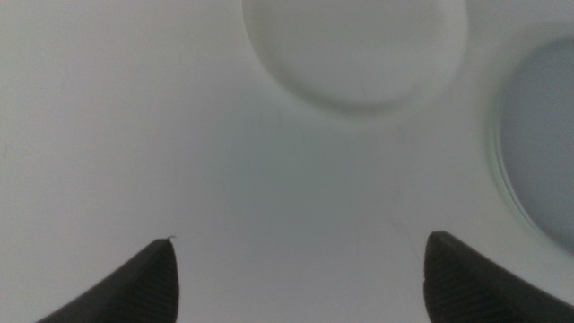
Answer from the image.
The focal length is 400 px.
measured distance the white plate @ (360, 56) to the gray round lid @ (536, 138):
159 mm
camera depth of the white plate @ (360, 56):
337 mm
